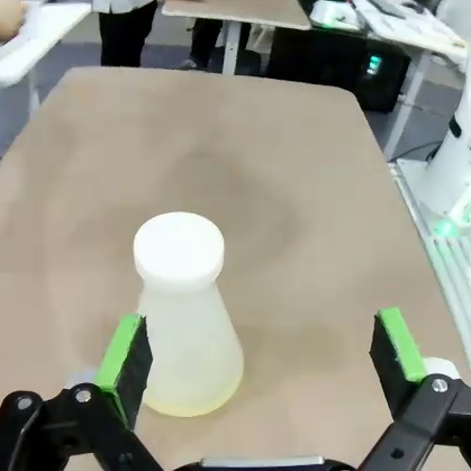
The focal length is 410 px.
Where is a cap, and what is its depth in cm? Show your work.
Location: (178, 245)
Edge pixels: (134, 252), (223, 252)
Size in the image = 223 - 134 = 89 px
Real size ≈ 5.0 cm
Depth = focal length · real size / size in the image = 410 · 5.0 / 89 = 23.0 cm
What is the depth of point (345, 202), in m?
0.545
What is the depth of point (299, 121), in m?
0.685
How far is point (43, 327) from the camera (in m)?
0.343
